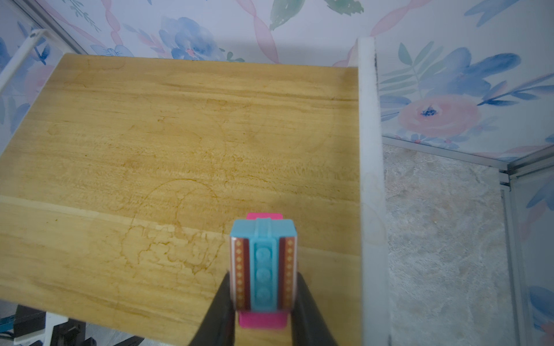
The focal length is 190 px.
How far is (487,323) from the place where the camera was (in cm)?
35.9

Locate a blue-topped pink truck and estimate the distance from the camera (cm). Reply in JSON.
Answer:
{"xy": [263, 263], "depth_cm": 7.0}

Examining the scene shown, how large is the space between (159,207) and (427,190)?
0.549 m

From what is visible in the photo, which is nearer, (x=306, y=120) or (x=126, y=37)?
(x=306, y=120)

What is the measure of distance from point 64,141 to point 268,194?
17.7 centimetres

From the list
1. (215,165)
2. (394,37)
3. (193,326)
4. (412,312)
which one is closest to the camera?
(193,326)

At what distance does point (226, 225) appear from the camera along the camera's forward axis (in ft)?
0.418

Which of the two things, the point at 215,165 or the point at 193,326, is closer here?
the point at 193,326

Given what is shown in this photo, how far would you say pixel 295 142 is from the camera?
0.143 metres

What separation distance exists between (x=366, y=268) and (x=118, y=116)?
0.677 ft

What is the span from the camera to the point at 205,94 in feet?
0.543

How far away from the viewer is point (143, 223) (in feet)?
0.436

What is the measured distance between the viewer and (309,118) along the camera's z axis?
149 millimetres

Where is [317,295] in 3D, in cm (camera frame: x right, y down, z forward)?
(3.2, 6.5, 11.0)

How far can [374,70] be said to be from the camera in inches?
4.97

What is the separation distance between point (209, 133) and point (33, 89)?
701 millimetres

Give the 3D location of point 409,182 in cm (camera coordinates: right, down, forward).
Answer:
(34.7, 2.2, 45.5)

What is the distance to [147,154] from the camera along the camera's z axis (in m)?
0.151
